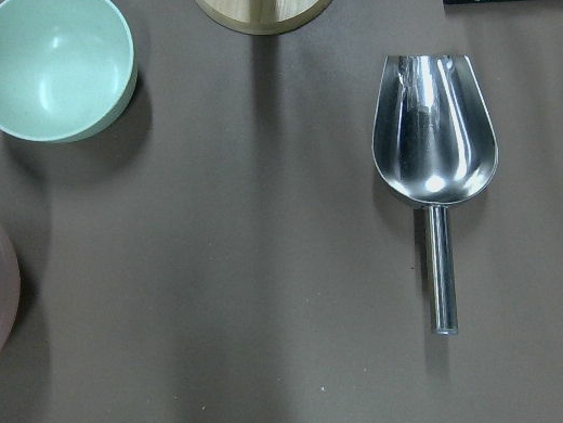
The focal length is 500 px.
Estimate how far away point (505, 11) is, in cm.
45.3
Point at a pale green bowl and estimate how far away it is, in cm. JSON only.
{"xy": [53, 66], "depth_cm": 45.0}
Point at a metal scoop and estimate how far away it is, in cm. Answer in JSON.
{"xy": [433, 142], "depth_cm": 40.4}
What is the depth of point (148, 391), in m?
0.408
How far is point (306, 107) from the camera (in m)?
0.444
